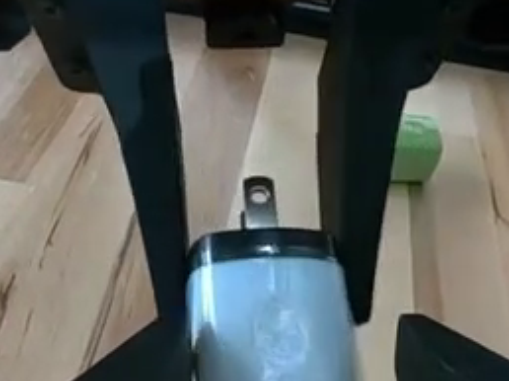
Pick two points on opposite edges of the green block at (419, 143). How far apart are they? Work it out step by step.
True size: about 3.8 cm
Edge pixels: (413, 187), (423, 115)
Apparent size = sqrt((423 - 413)^2 + (187 - 115)^2) = 73 px
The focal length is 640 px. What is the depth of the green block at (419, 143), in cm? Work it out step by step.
Distance = focal length * true size / apparent size = 640 * 3.8 / 73 = 33.3 cm
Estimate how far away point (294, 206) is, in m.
0.318
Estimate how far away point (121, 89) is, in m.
0.124
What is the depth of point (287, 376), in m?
0.103
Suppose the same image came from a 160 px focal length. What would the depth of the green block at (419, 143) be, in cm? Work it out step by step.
Distance = focal length * true size / apparent size = 160 * 3.8 / 73 = 8.3 cm
